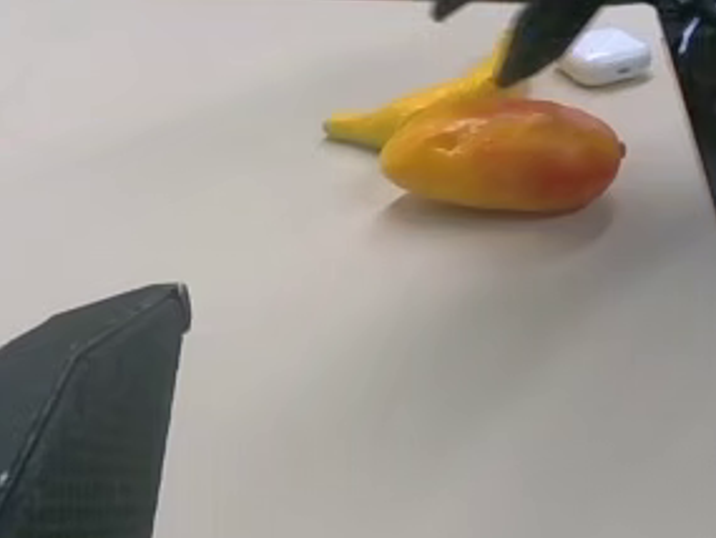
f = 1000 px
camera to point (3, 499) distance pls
About 6.4 cm.

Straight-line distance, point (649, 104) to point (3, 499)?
About 50.6 cm.

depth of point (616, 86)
About 55.3 cm.

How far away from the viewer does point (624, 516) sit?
About 31.1 cm.

